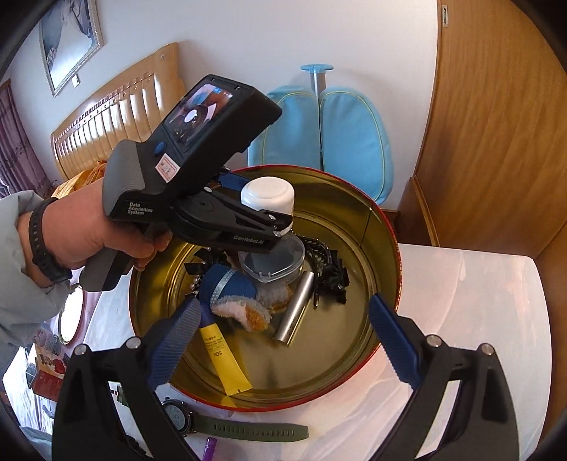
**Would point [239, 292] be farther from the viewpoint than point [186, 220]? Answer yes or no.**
yes

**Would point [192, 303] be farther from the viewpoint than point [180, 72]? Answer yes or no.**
no

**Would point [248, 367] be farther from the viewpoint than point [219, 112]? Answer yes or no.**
yes

